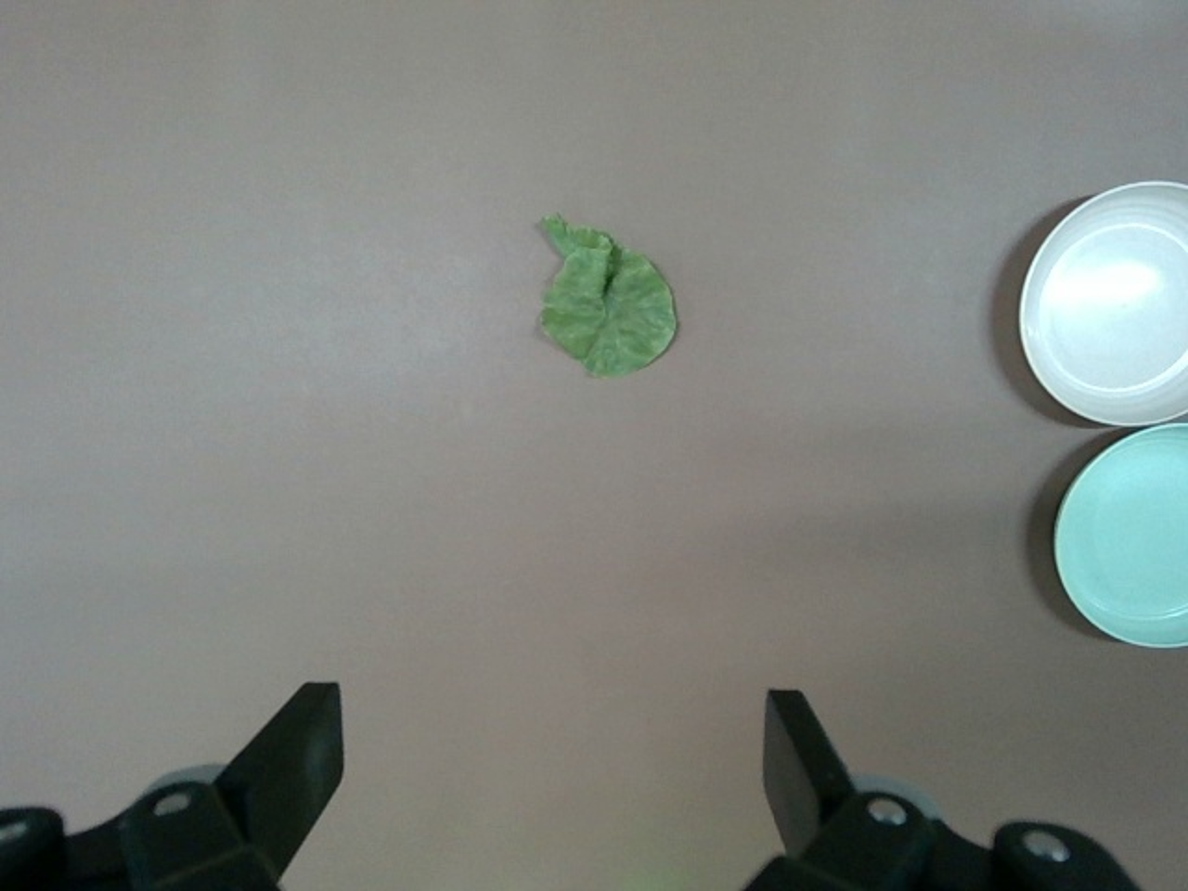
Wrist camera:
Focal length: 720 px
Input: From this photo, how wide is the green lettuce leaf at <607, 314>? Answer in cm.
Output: about 10.9 centimeters
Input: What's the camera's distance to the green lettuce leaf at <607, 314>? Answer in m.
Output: about 0.623 meters
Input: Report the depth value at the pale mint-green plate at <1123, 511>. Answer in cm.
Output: about 62.5 centimeters
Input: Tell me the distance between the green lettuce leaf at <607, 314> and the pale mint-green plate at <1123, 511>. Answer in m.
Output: about 0.484 meters
